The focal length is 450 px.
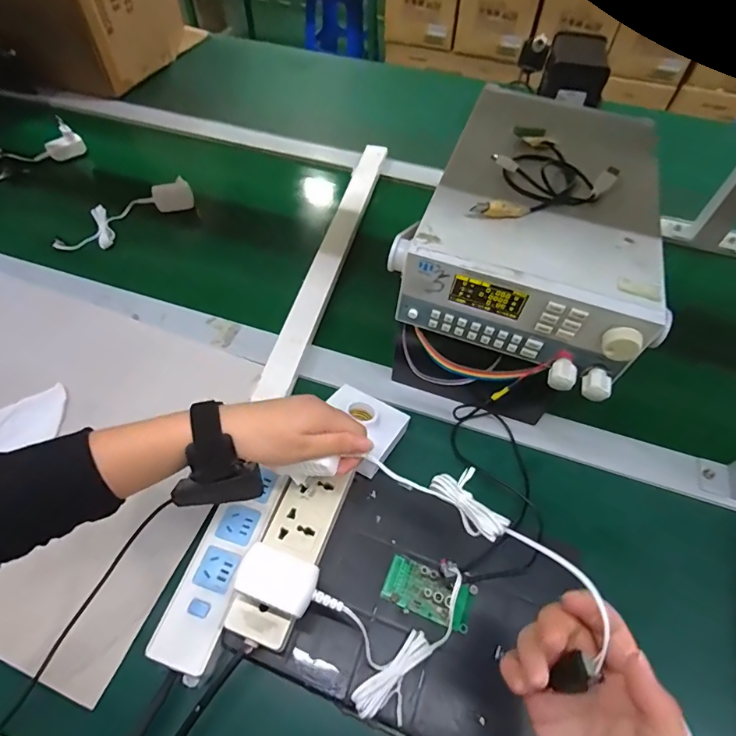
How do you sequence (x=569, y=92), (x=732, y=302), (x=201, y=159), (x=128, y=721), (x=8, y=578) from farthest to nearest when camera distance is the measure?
(x=201, y=159), (x=569, y=92), (x=732, y=302), (x=8, y=578), (x=128, y=721)

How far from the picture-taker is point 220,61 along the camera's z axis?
1052 mm

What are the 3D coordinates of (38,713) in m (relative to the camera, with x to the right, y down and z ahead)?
(-0.267, 0.280, 0.362)

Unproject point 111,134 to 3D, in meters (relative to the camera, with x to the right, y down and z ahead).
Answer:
(-0.486, -0.443, 0.849)

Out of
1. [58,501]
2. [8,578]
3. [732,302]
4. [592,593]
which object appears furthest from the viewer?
[732,302]

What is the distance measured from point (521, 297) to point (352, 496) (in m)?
0.249

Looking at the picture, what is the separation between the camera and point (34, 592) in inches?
16.92

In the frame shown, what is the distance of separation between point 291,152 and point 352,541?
682 millimetres

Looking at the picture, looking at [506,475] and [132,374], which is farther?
[132,374]

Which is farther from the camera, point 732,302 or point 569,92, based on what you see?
point 569,92

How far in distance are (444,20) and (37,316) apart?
79.06 inches

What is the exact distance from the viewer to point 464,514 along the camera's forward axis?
13.06 inches

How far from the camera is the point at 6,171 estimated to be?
785 mm

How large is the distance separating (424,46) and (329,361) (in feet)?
6.508

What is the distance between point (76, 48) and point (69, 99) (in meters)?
0.113

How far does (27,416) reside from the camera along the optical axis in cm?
51.2

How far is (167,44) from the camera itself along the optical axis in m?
0.966

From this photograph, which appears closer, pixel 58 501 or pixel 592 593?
pixel 592 593

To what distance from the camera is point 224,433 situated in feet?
1.135

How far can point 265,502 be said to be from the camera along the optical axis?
1.441 feet

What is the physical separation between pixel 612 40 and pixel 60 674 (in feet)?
7.750

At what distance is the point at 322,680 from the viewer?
36.5 centimetres

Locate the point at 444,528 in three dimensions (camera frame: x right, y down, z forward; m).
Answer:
(0.075, 0.156, 0.435)
